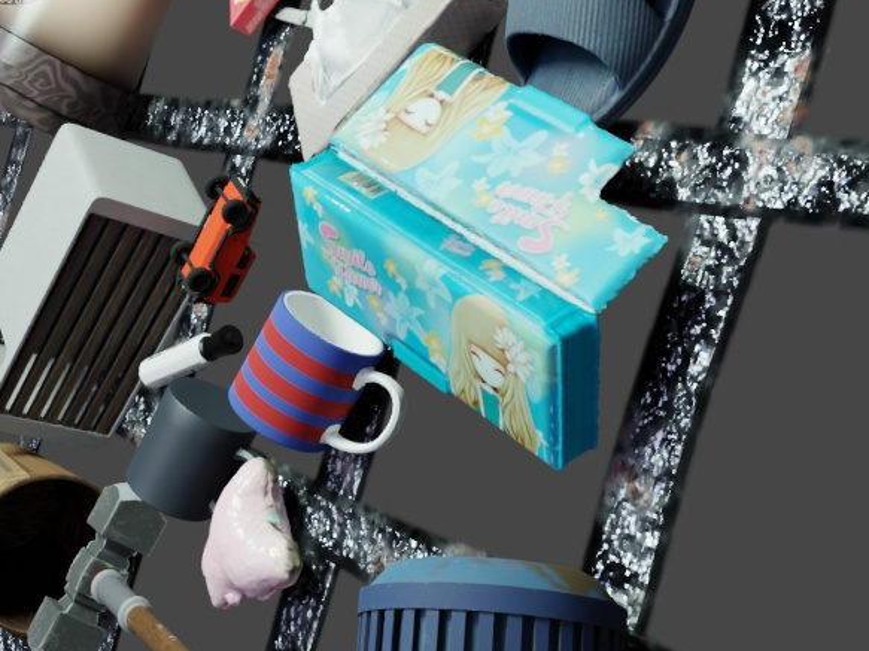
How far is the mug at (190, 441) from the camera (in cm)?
96.7
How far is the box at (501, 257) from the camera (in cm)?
73.4
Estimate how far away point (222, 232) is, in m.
1.000
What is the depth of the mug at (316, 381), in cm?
86.5
